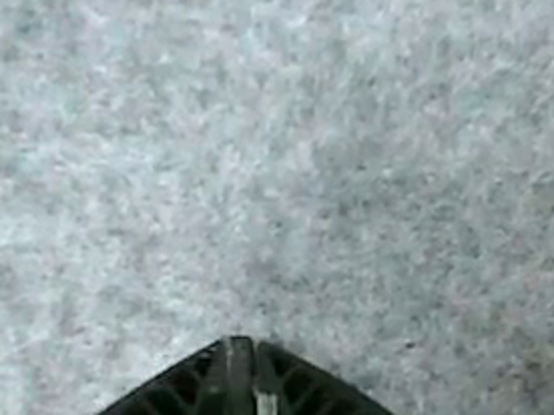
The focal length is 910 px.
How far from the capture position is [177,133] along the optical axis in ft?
0.406

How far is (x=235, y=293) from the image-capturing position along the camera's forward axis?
128 mm

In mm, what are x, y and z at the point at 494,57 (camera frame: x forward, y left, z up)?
(121, -29, 20)

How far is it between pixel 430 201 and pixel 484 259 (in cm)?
1.2

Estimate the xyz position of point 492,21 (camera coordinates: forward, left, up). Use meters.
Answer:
(0.120, -0.028, 0.025)

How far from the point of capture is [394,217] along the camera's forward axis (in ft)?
0.415

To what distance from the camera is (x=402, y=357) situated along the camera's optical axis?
132 millimetres

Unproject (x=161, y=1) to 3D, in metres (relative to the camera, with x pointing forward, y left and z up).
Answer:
(0.120, 0.015, 0.027)

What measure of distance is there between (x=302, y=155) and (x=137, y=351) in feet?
0.119

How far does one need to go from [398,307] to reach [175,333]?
0.032 m

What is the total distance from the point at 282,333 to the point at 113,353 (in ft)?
0.079

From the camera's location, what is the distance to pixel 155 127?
0.123 meters

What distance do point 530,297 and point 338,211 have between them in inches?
1.20

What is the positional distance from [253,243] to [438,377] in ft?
0.111

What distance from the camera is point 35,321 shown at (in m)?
0.128

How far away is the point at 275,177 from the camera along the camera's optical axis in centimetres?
12.5

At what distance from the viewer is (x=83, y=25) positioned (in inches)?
4.75

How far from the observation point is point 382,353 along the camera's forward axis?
131 millimetres
